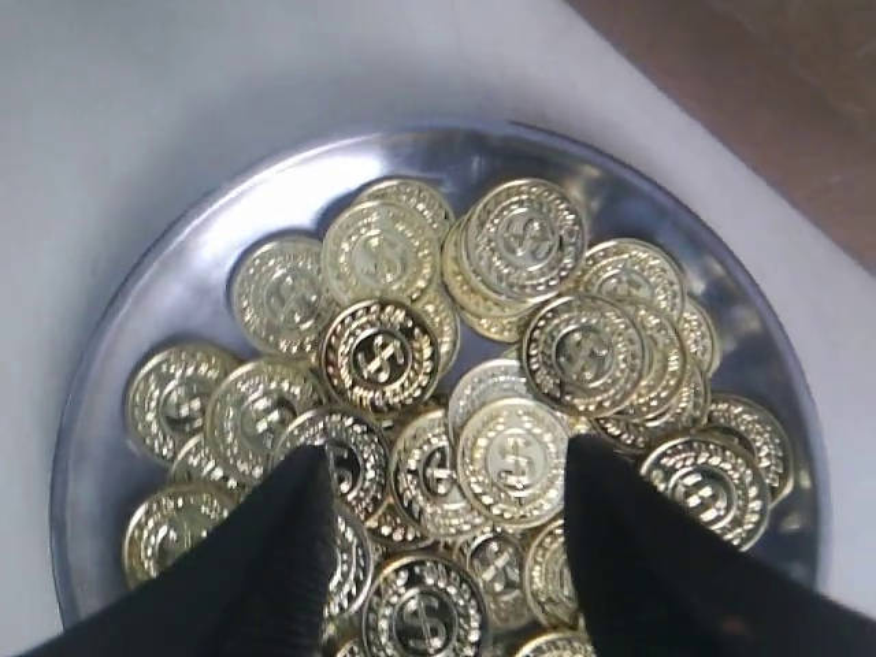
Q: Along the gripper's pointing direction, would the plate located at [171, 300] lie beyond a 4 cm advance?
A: Yes.
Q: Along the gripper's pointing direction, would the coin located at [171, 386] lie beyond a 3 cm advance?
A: Yes.
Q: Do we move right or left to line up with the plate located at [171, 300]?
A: left
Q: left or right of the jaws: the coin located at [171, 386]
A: left
